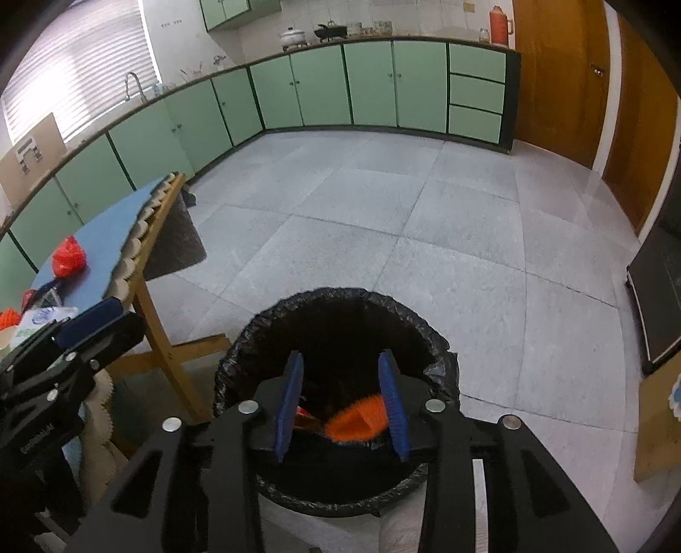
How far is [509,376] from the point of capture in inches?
21.96

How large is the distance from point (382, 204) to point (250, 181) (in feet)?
2.89

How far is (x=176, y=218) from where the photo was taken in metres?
0.46

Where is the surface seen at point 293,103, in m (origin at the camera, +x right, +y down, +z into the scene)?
(-0.401, -1.560, 1.743)

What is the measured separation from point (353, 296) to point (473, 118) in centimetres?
167.2

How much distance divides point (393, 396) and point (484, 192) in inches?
51.35

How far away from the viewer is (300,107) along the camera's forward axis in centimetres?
176.2

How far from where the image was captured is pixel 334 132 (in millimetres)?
1825

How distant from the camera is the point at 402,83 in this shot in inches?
51.48

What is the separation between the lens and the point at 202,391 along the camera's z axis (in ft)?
2.08

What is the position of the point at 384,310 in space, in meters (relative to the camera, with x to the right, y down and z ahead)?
(0.064, 0.030, 0.390)

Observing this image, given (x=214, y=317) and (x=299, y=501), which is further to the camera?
(x=214, y=317)

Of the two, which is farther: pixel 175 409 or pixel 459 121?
pixel 459 121

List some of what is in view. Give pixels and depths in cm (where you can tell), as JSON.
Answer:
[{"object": "black bag", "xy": [341, 294], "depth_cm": 41.5}, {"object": "blue cover", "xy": [111, 238]}, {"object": "orange foam net", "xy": [357, 418]}, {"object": "red bag", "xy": [68, 257]}]

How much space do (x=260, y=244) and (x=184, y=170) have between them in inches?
46.10

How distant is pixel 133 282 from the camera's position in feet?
0.77

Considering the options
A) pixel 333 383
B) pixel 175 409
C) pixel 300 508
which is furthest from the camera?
pixel 175 409

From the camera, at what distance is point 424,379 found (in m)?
0.32
